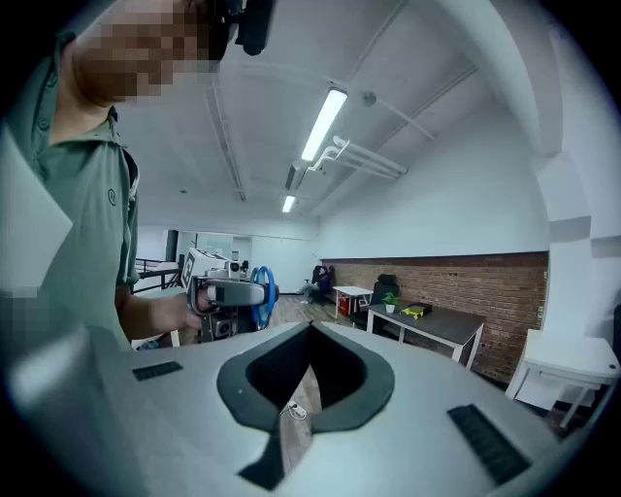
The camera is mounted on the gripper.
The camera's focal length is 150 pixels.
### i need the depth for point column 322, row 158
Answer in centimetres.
Somewhere near 176.0cm.

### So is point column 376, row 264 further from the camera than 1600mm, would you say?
yes

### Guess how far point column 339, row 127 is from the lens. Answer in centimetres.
The depth is 172.2cm.

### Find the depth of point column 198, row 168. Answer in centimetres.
272.6cm.

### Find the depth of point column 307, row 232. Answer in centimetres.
That's 511.3cm.

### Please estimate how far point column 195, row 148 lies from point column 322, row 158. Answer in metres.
The distance is about 2.575m.

